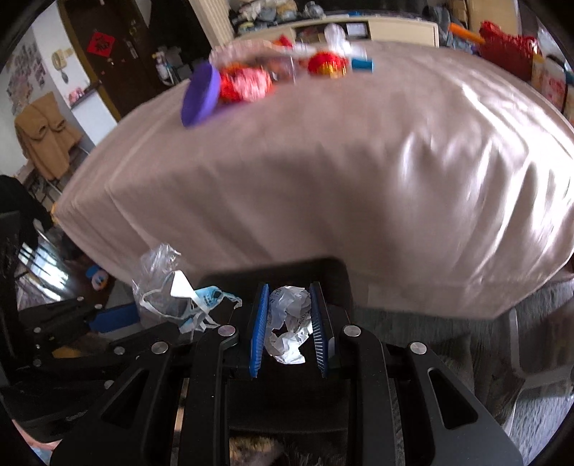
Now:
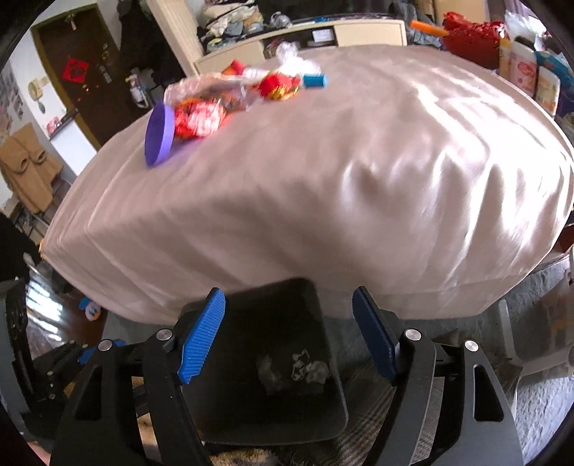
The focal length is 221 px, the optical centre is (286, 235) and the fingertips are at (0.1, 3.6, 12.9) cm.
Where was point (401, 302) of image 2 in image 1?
[425, 294]
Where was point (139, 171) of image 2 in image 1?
[173, 132]
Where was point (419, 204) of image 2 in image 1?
[465, 188]
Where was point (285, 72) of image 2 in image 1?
[335, 51]
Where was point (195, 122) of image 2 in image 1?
[242, 86]
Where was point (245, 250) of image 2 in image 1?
[286, 218]
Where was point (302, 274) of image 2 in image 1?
[336, 253]
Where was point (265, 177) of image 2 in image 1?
[326, 138]
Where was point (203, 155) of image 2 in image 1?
[250, 117]
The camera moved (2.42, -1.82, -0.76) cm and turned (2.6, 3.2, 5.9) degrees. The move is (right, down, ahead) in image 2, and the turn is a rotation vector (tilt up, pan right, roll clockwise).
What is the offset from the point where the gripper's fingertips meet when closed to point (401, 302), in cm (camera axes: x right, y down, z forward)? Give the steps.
Match in image 1: (425, 294)
Lens distortion: too large to triangulate
Estimated depth ≈ 24.4 cm
Right of the camera ≈ 14.6 cm
Down from the camera ≈ 8.5 cm
Offset = (right, down, depth) - fingertips = (14.6, 8.5, 24.4) - (0.1, 3.6, 12.9) = (14.5, 4.9, 11.5) cm
If I closed now, would that point be between the fingertips? no
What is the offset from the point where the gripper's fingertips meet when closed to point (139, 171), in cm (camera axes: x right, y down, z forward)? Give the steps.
Match in image 1: (173, 132)
Lens distortion: too large to triangulate
Estimated depth ≈ 21.5 cm
Right of the camera ≈ -17.7 cm
Down from the camera ≈ -7.7 cm
Offset = (right, down, depth) - fingertips = (-17.7, -7.7, 21.5) - (0.1, 3.6, 12.9) = (-17.8, -11.3, 8.6) cm
If I closed now, would that point be between the fingertips? no
